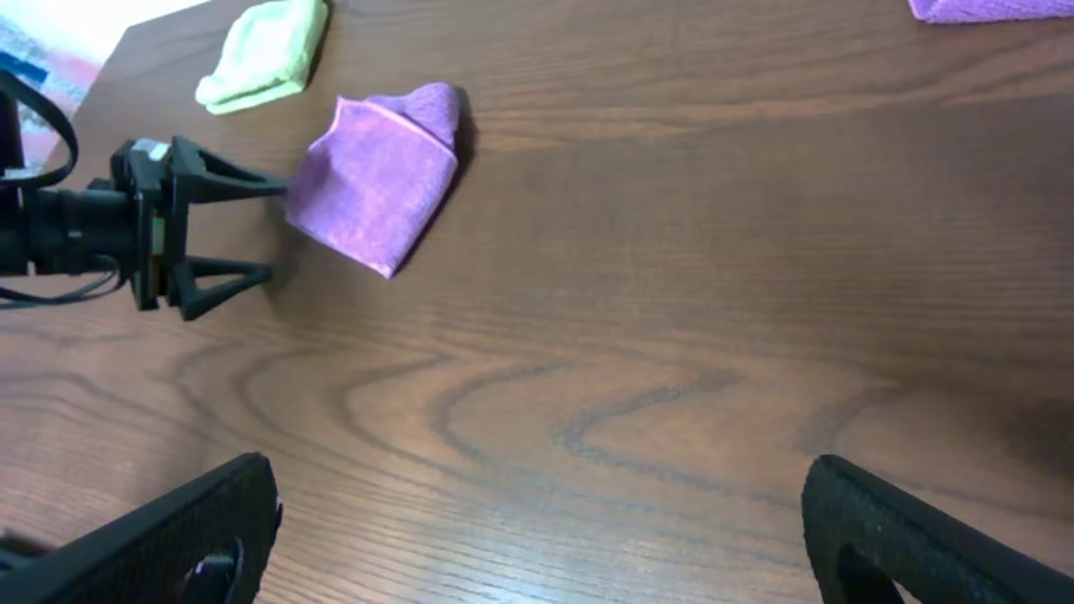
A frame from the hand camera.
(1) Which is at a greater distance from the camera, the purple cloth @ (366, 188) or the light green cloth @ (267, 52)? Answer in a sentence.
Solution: For the purple cloth @ (366, 188) versus the light green cloth @ (267, 52), the deeper object is the light green cloth.
